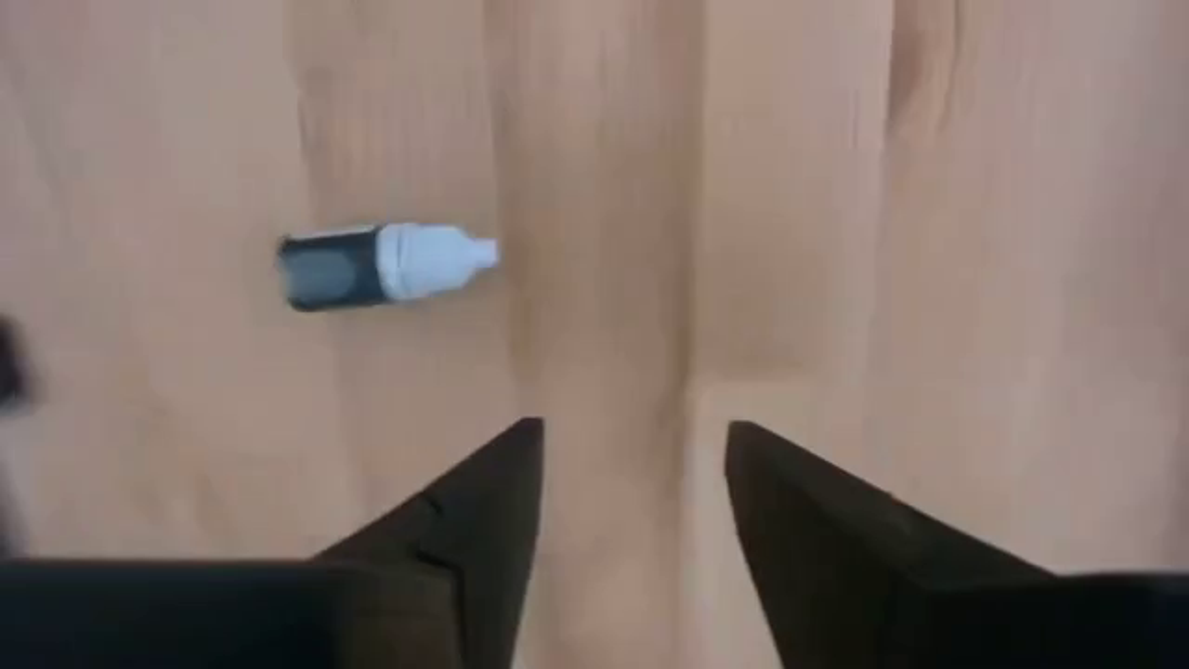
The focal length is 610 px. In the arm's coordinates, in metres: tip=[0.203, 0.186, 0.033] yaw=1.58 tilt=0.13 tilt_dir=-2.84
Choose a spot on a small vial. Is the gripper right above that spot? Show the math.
Small vial: at (385, 262)
Where the gripper would land: (638, 365)
Error right in the image: about -0.058 m
Error up in the image: about 0.029 m
Image right, in the arm's axes = (cos(yaw), sin(yaw)) = (cos(1.58), sin(1.58)) = (-0.009, 1.000)
Image up, in the arm's axes = (-sin(yaw), cos(yaw)) = (-1.000, -0.009)
Move = error right * image right + error up * image up = -0.058 * (-0.009, 1.000) + 0.029 * (-1.000, -0.009) = (-0.028, -0.058) m
Goal = tip + move = (0.203, 0.186) + (-0.028, -0.058) = (0.175, 0.128) m
Length of the move = sqrt((-0.028)^2 + (-0.058)^2) = 0.064 m
Lined up (within 0.02 m)? 0.064 >= 0.02, so no
